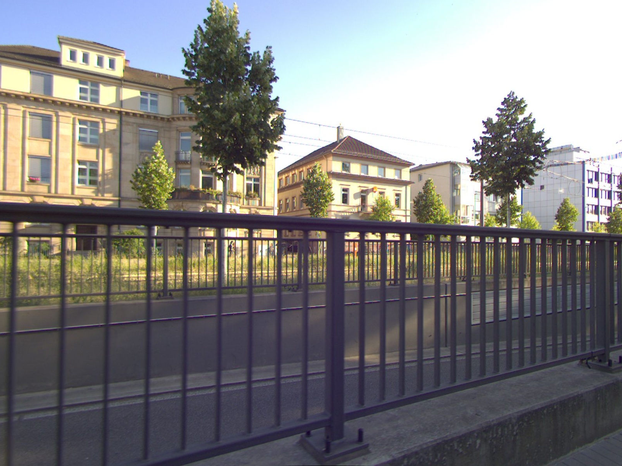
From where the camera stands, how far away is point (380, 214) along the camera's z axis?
43.7 metres

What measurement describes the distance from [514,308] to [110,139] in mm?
37793

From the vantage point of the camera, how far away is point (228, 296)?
6735 millimetres

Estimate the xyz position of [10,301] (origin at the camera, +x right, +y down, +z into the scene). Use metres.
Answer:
(-4.48, 0.99, 5.93)

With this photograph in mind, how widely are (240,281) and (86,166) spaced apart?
3566 centimetres

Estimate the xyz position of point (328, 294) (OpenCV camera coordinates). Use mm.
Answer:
(350, 1194, 7646)

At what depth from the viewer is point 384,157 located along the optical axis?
51276 millimetres

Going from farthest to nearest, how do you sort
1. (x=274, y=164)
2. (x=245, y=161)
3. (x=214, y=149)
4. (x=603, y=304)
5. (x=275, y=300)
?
(x=274, y=164) > (x=245, y=161) > (x=214, y=149) > (x=275, y=300) > (x=603, y=304)

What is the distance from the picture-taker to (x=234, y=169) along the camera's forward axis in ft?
27.1

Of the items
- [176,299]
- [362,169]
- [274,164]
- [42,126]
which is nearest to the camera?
[176,299]

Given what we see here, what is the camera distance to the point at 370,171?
50.8 metres

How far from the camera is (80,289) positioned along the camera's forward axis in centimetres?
725

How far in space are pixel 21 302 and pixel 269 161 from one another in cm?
3950

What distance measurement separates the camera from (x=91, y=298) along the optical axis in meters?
6.51

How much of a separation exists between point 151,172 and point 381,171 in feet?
120

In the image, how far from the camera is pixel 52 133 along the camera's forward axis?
35.2 meters

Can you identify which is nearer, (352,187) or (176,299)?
(176,299)

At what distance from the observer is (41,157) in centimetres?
3491

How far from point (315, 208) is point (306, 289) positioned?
57.4ft

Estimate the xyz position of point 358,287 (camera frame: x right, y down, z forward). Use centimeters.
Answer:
(100, 111, 798)

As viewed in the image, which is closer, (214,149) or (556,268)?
(556,268)

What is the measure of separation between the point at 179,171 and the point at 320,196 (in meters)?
20.6

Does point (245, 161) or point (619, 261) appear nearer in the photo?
point (619, 261)
